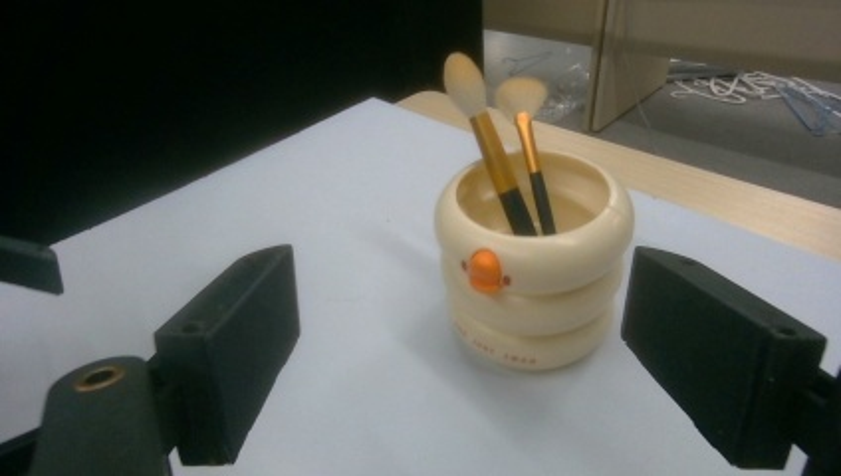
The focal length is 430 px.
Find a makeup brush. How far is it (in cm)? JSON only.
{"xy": [463, 74], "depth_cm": 23.0}
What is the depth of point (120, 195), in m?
0.721
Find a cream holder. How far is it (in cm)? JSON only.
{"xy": [532, 284], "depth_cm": 19.8}
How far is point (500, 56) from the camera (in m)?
2.387
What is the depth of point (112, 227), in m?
0.430
